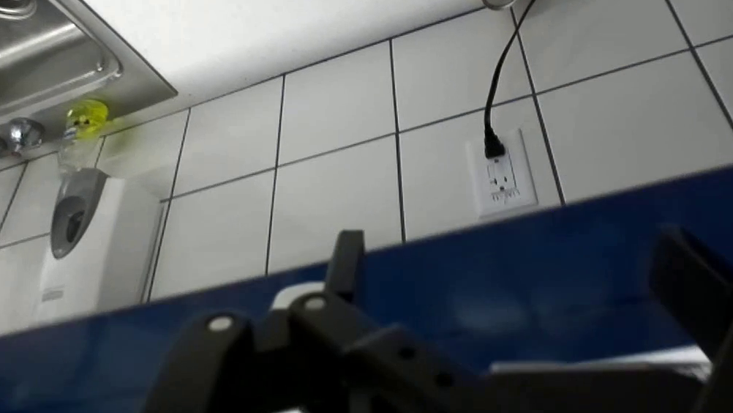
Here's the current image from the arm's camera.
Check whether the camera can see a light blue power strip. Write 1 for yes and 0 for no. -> 0
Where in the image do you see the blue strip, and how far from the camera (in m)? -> (505, 281), 0.25 m
